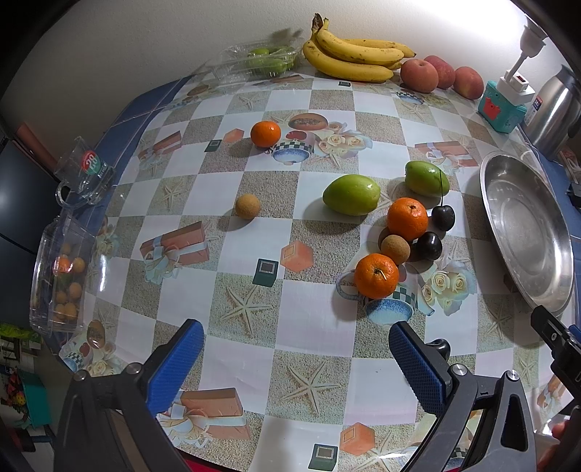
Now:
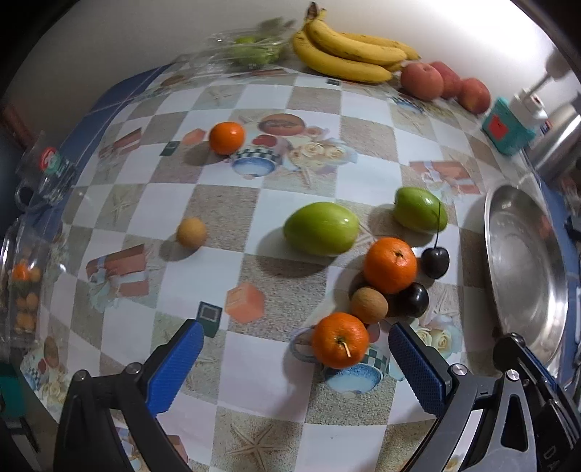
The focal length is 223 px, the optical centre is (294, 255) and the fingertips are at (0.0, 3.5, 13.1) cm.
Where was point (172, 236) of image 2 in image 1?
[229, 211]
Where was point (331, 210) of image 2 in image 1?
[358, 179]
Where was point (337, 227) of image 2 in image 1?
[364, 189]
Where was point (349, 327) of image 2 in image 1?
[382, 261]
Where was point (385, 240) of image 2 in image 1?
[401, 199]
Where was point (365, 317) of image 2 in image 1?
[393, 256]
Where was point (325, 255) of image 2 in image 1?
[357, 214]
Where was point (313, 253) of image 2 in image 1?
[347, 213]
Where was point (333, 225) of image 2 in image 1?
[361, 188]
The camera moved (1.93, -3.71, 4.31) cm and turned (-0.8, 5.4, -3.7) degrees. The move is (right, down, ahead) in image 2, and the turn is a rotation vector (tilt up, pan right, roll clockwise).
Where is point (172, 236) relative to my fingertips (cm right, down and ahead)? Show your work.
In image 1: (229, 211)
Lens distortion: too large to triangulate
Depth by eye ≈ 17.5 cm
Right of the camera ≈ -10.7 cm
Down from the camera ≈ -1.7 cm
From the fingertips = (right, down, depth) - fingertips = (-10.7, -1.7, 17.5) - (0.0, 3.5, 13.1) = (-10.7, -5.2, 4.4) cm
Between the fingers? no
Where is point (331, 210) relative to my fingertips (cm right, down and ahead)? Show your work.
In image 1: (358, 179)
Lens distortion: too large to triangulate
Depth by eye ≈ 14.4 cm
Right of the camera = (x - centre x) × depth / focal length = (331 - 294) × 14.4 / 223 = 2.4 cm
Down from the camera = (y - centre y) × depth / focal length = (210 - 255) × 14.4 / 223 = -2.9 cm
From the fingertips = (right, down, depth) - fingertips = (2.4, -2.9, 14.4) - (0.0, 3.5, 13.1) = (2.4, -6.4, 1.3) cm
Between the fingers? no
